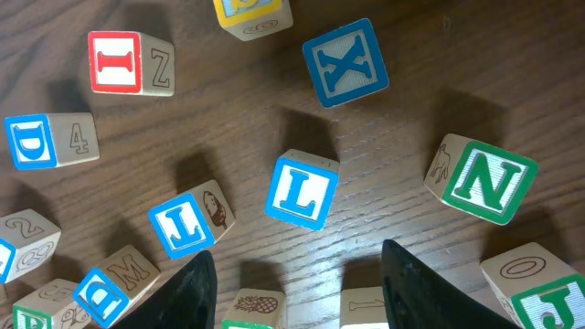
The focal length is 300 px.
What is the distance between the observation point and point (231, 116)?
0.17 metres

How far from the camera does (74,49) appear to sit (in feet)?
0.60

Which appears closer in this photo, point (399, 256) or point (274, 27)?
point (399, 256)

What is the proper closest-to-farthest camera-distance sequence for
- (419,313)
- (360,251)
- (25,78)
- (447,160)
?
1. (419,313)
2. (447,160)
3. (360,251)
4. (25,78)

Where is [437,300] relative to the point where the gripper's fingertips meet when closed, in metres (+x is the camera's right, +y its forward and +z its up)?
(0.031, -0.034, 0.007)

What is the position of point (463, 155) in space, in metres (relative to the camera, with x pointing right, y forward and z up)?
(0.073, 0.124, 0.003)

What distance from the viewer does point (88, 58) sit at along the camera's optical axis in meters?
0.18

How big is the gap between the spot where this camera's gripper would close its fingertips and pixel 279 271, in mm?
94

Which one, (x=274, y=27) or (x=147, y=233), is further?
(x=147, y=233)

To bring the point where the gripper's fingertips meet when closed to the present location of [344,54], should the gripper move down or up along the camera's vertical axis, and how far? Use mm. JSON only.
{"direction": "up", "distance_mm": 81}

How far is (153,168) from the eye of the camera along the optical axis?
0.612 feet

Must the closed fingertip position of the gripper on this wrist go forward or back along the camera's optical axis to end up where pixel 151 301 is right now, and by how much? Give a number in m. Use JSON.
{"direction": "back", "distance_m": 0.030}

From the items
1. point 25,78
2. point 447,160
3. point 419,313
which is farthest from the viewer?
point 25,78

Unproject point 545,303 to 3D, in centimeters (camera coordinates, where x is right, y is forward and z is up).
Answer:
(11.1, 12.8, -6.1)

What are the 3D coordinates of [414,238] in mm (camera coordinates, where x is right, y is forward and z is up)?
(69, 164, -42)

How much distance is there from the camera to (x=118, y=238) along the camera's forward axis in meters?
0.20

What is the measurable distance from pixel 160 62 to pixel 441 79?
0.15 m

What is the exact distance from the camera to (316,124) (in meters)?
0.16

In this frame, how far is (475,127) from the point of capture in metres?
0.15

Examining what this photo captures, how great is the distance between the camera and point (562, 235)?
0.15m

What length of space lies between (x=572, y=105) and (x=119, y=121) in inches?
9.65

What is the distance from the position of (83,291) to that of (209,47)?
6.41 inches

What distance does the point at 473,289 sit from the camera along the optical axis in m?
0.16

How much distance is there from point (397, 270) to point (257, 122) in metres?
0.11

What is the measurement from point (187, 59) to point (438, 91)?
137 mm

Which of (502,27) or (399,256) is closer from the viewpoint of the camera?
(399,256)

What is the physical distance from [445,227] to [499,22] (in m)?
0.10
